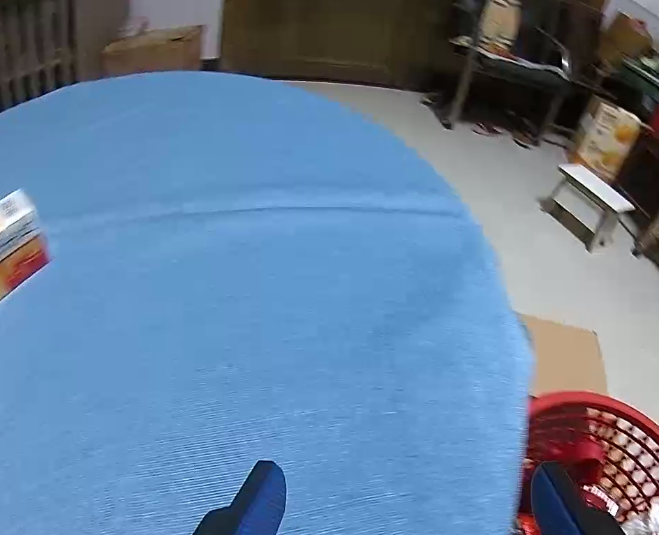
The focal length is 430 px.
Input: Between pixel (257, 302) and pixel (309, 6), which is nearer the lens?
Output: pixel (257, 302)
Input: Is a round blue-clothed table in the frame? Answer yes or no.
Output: yes
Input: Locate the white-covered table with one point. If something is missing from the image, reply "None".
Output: None
